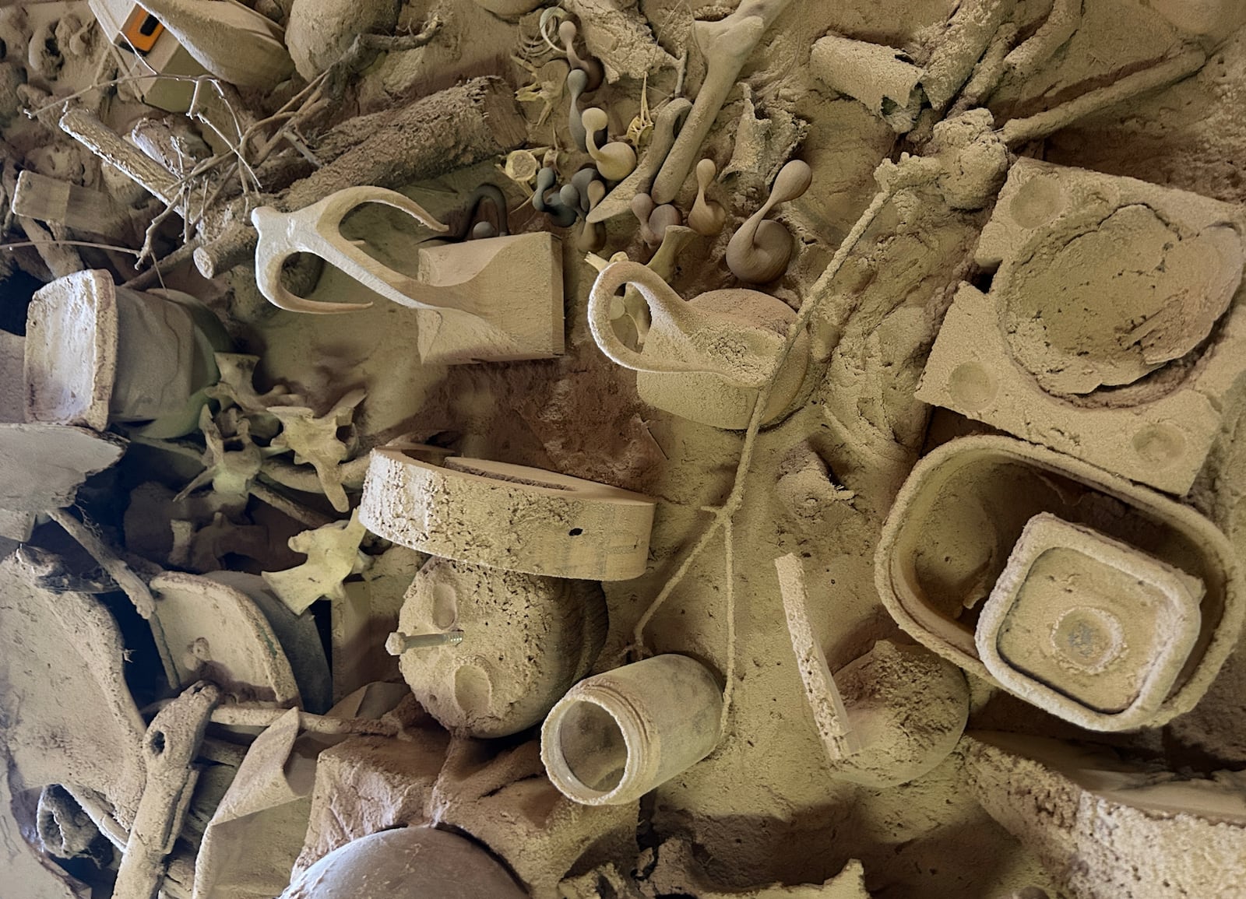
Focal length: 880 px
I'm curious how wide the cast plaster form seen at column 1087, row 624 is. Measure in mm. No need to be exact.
140 millimeters

